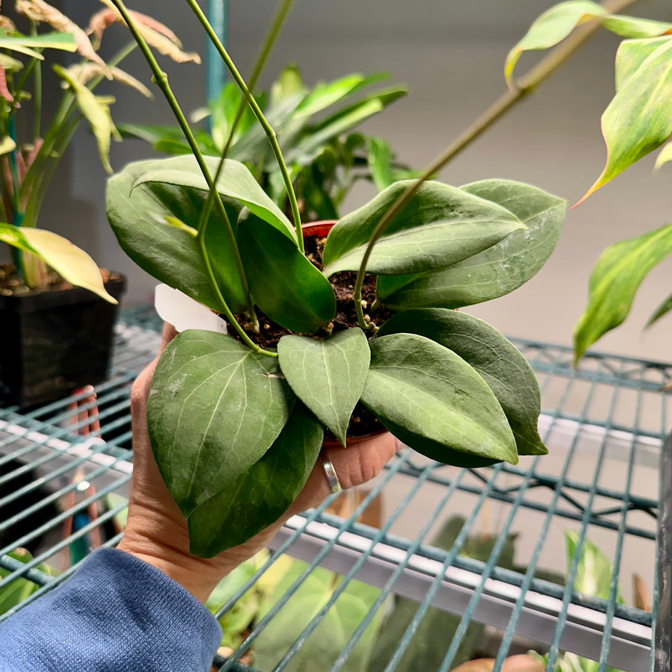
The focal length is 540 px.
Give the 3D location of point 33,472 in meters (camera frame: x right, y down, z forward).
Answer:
(-0.42, 0.19, 0.75)

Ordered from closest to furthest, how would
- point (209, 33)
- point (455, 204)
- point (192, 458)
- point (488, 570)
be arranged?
point (209, 33) < point (192, 458) < point (455, 204) < point (488, 570)

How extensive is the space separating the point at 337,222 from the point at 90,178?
1.32m

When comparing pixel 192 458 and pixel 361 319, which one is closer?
pixel 192 458

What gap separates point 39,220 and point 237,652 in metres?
1.38

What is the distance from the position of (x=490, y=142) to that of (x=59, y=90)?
1.06 meters

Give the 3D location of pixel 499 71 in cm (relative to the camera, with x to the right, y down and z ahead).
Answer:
(33, -53, 107)

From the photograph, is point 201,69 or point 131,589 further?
point 201,69

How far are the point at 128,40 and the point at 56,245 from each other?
4.11 ft

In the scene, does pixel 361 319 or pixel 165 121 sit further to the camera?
pixel 165 121

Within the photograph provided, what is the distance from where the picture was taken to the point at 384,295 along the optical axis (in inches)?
14.5

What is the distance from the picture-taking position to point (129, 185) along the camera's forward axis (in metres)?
0.33

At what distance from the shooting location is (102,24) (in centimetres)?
66

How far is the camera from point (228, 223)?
0.90 ft

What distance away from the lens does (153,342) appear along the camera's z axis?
979 millimetres

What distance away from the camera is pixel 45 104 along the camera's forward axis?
4.42 feet

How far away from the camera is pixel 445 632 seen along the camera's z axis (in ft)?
2.45

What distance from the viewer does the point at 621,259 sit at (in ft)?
1.79

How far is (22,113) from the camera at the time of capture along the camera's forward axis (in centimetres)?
126

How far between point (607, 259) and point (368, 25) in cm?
87

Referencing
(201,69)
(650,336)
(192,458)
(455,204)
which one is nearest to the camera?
(192,458)

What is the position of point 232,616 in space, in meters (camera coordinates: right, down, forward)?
(-0.15, 0.42, 0.80)

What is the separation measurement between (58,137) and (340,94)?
0.42 metres
